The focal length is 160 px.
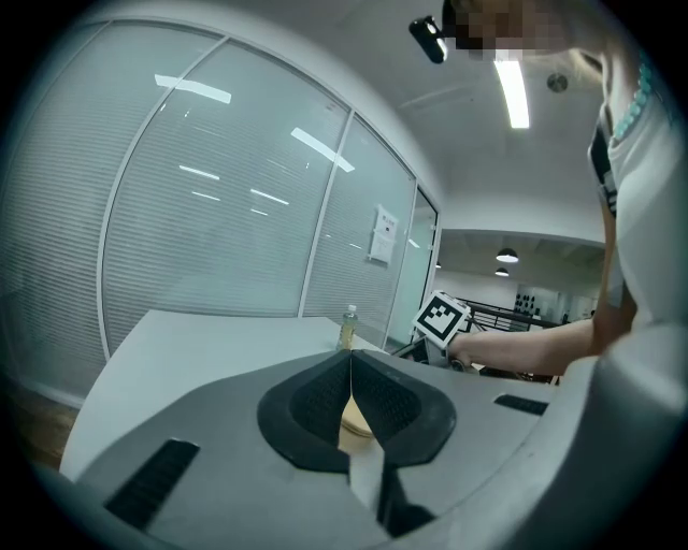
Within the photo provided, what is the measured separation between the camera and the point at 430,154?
197.2 cm

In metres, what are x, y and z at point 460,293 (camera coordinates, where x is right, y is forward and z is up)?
(3.457, 4.295, -0.621)

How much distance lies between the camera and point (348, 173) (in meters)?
1.10

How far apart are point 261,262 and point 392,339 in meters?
1.85

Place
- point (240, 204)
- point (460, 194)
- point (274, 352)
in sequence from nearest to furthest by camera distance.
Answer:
point (274, 352), point (240, 204), point (460, 194)

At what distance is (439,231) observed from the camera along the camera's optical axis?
2451 mm

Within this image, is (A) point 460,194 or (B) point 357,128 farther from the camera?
(A) point 460,194

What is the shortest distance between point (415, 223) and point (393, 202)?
0.62 m

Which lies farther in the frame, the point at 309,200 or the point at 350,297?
the point at 350,297

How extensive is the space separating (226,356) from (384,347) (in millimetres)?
1639

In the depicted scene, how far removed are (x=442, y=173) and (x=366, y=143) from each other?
1.97 meters

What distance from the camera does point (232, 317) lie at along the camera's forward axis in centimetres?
69.1

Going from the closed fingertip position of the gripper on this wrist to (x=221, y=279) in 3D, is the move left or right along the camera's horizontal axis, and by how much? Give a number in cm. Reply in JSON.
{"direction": "left", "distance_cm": 61.8}

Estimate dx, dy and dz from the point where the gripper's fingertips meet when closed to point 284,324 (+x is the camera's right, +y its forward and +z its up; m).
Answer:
(-0.332, 0.687, -0.218)

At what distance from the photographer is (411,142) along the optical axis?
5.269 feet

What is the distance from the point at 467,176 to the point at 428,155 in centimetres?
95.8

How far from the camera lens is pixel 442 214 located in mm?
2434

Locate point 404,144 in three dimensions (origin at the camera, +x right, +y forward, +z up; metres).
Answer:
(0.675, 1.523, 1.494)

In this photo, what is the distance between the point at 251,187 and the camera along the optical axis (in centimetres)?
70.6

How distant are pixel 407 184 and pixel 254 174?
5.284ft

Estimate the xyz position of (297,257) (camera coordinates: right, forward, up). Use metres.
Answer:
(-0.291, 0.936, 0.096)

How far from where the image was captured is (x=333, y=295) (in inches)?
45.84

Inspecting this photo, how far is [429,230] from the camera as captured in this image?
2323 millimetres

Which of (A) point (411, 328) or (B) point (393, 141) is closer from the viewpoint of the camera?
(B) point (393, 141)

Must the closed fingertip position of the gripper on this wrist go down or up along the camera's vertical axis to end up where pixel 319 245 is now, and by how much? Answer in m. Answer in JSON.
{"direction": "up", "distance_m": 0.235}

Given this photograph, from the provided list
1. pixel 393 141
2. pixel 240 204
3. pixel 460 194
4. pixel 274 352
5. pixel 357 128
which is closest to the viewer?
pixel 274 352

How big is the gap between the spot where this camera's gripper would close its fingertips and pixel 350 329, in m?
0.56
